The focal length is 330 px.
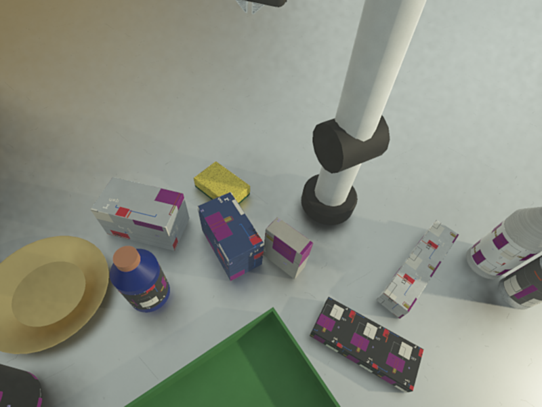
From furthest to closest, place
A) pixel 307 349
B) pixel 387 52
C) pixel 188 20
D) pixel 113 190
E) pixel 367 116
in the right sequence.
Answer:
pixel 188 20
pixel 113 190
pixel 307 349
pixel 367 116
pixel 387 52

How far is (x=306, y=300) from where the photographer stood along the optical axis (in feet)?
1.731

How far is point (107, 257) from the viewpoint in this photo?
0.547 meters

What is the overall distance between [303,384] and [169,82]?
0.740 meters

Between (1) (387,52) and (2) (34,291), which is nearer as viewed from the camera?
(1) (387,52)

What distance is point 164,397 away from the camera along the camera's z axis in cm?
43.6

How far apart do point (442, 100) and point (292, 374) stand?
30.74 inches

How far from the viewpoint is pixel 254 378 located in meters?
0.456

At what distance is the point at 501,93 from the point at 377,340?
32.01 inches

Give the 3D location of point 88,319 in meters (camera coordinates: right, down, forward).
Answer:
(-0.264, 0.168, 0.471)

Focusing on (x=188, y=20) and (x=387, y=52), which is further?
(x=188, y=20)

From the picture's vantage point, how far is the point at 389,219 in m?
0.631

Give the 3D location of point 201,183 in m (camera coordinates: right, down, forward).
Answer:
(-0.131, -0.038, 0.615)

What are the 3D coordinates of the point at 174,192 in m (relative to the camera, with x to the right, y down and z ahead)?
(-0.160, -0.018, 0.537)

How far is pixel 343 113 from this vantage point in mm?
443

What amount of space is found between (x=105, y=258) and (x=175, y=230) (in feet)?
0.386

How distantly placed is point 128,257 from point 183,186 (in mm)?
253

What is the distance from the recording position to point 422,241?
565 mm

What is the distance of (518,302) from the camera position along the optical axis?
0.531m

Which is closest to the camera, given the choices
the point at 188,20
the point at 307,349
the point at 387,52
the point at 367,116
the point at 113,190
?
the point at 387,52

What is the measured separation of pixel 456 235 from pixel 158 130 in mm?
638

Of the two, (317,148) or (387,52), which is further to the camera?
(317,148)

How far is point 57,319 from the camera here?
0.482 metres
